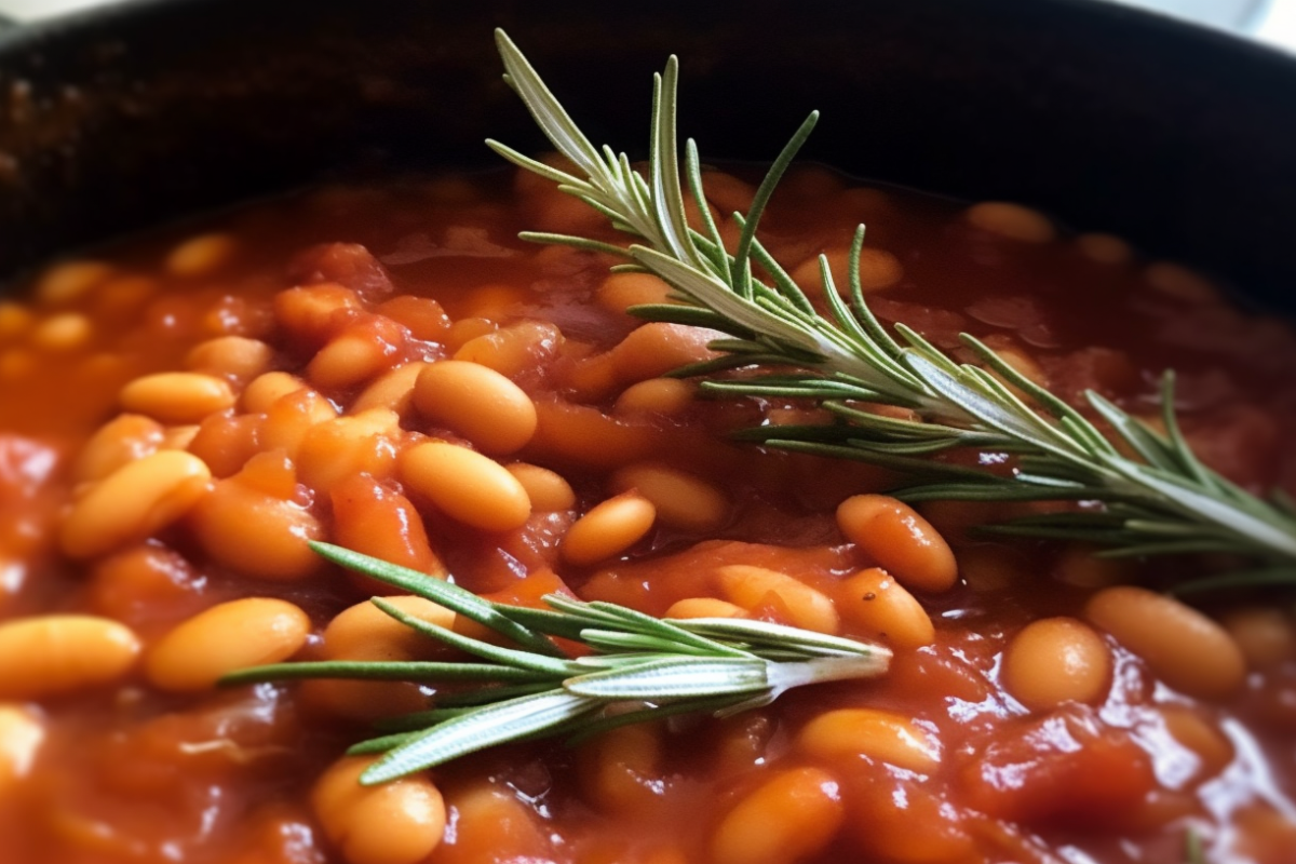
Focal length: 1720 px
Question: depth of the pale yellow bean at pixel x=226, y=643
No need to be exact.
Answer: The distance between the lens and the pale yellow bean at pixel x=226, y=643 is 15 centimetres.

